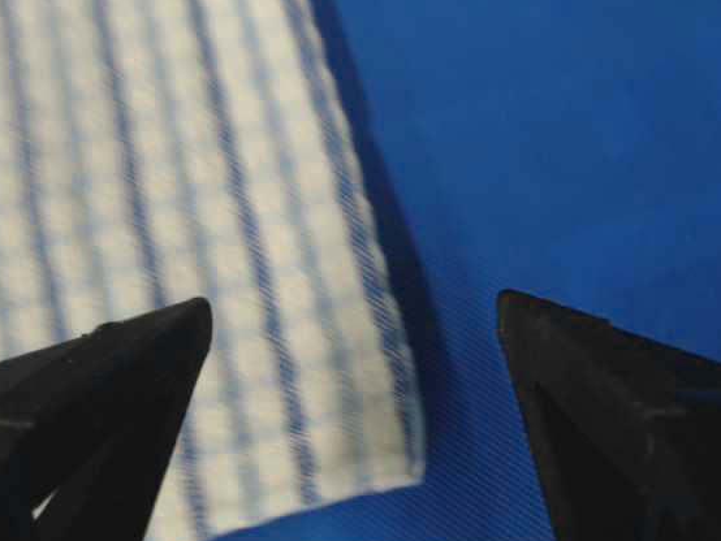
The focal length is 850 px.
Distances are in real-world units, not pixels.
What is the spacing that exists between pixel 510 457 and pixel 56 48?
0.539 feet

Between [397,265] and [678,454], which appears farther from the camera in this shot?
[397,265]

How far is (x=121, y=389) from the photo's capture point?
0.362ft

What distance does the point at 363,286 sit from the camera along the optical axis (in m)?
0.207

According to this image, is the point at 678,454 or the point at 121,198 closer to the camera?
the point at 678,454

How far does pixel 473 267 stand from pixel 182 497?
8.9 centimetres

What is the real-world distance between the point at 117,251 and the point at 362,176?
6.6 centimetres

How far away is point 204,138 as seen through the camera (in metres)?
0.223

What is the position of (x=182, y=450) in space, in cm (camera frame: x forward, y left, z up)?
(20.0, 4.2, -4.3)

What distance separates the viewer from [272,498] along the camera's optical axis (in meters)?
0.194

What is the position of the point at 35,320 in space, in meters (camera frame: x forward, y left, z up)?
(0.214, 0.082, -0.013)

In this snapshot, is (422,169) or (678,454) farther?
(422,169)

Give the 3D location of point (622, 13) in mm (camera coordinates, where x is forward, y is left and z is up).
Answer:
(226, -70, 68)

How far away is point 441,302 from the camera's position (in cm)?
20.7

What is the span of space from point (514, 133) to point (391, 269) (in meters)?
0.048

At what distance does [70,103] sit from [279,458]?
0.112m

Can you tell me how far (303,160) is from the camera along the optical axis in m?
0.218

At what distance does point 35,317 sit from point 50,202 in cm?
3.1

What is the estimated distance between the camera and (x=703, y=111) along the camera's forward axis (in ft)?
0.707

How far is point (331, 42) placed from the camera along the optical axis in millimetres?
231

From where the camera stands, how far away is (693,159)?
0.212 m
